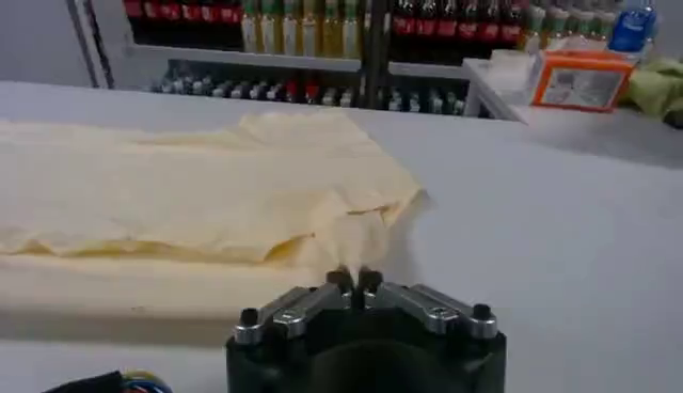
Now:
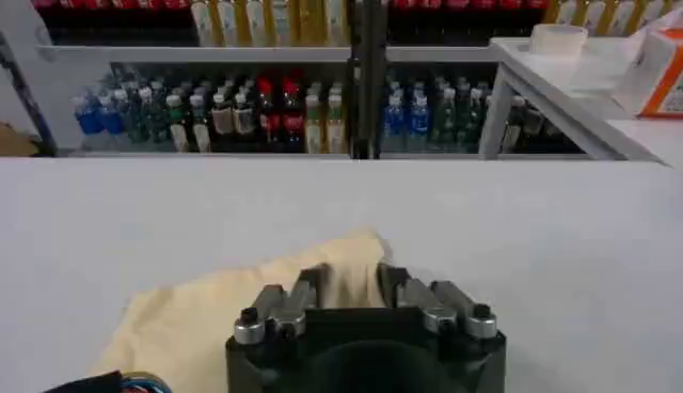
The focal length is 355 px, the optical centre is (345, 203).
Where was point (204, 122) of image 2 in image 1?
hidden
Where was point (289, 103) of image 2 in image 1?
[309, 101]
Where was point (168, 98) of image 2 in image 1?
[214, 91]
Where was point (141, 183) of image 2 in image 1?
[224, 104]
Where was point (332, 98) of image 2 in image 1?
[343, 100]
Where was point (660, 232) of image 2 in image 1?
[495, 144]
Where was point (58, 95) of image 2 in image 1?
[130, 83]
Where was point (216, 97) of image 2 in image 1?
[251, 92]
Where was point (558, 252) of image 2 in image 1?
[435, 144]
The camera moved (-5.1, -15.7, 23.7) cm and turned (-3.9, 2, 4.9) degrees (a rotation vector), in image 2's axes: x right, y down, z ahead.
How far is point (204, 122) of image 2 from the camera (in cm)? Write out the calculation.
In image 1: hidden, so can't triangulate
Estimated depth ≈ 111.7 cm
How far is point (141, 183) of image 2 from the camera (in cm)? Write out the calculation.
In image 1: (224, 104)
Lens distortion: small
With the camera's turn undone = (224, 104) rotated by (3.9, -2, -4.9) degrees = (198, 88)
Shift in y = 88 - 183 = -95 px
Pixels from centre = 88 - 203 = -115 px
Depth = (focal length · move down - pixels from centre · move ahead) / shift = (355 · (-15.7) - (-115) · 23.7) / (-95) = (-5573.5 - (-2725.5)) / (-95) = -2848 / (-95) = 30.0 cm
